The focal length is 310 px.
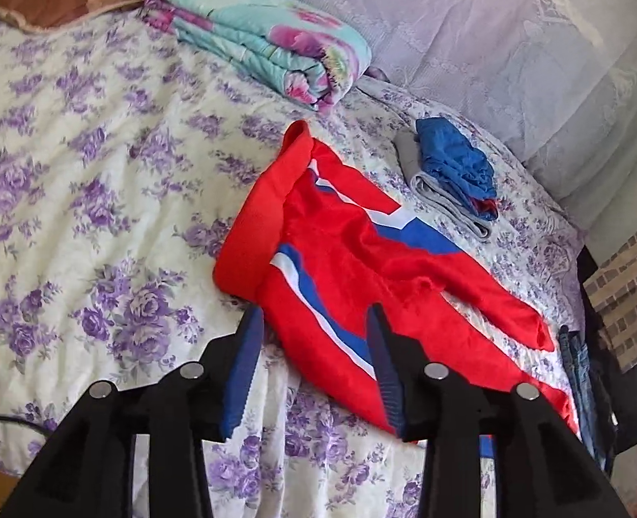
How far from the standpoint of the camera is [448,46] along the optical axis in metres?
0.664

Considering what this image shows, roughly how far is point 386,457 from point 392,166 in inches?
19.26

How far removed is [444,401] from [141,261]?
18.8 centimetres

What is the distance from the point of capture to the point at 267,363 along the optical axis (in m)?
0.193

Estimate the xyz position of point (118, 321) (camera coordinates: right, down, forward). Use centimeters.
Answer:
(-11.5, 3.8, 15.1)

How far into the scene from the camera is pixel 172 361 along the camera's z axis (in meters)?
0.156

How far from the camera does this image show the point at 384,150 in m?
0.588

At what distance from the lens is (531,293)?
61.7cm

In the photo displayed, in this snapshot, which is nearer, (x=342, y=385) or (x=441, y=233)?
(x=342, y=385)

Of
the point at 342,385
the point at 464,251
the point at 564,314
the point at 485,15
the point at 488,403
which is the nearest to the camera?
the point at 488,403

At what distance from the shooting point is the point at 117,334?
147mm

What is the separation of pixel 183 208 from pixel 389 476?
0.875 feet

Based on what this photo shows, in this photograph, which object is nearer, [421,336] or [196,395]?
[196,395]

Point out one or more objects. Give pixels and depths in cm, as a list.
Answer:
- purple-flowered white quilt (64, 185): 16.9 cm
- rolled turquoise floral blanket (262, 38): 42.6 cm

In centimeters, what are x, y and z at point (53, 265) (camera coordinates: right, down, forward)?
(-15.9, 0.8, 13.8)

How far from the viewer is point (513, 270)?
2.029 feet

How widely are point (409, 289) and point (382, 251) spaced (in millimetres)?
52

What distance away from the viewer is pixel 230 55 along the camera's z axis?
441mm
